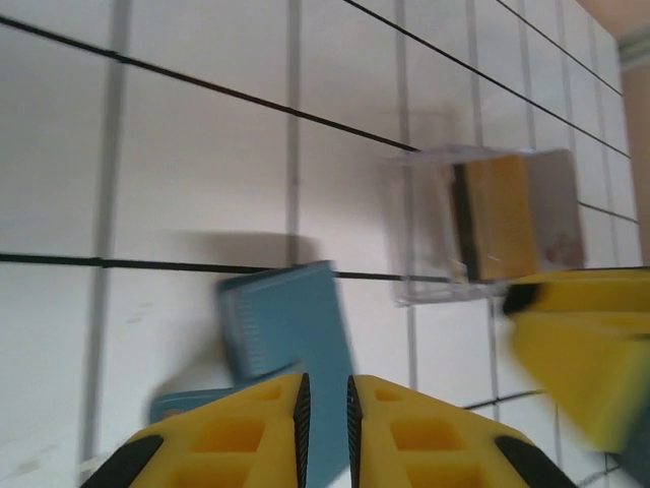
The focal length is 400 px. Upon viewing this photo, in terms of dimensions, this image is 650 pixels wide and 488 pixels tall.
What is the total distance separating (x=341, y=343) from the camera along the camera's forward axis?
0.215 m

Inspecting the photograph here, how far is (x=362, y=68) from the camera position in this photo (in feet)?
0.953

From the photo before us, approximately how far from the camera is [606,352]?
10.3 cm

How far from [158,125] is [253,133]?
53 millimetres

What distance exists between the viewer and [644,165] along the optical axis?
2.057 feet

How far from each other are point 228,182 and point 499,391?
28.3 centimetres

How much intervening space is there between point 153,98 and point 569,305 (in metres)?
0.211

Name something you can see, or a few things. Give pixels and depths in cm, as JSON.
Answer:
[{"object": "card holder", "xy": [289, 325], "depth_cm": 19.1}]

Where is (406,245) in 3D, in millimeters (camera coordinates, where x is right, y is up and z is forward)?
(61, 1, 294)

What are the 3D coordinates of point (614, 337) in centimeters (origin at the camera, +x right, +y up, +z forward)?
(7.5, -2.3, 10.2)

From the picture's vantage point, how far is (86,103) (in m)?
0.183

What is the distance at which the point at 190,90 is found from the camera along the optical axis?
0.697 feet

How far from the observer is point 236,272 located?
0.707ft

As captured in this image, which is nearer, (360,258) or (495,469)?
(495,469)

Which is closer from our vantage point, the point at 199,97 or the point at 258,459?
the point at 258,459

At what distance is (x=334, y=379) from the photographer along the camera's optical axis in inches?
8.18

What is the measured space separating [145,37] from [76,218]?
0.325ft

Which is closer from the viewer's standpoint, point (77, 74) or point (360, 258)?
point (77, 74)
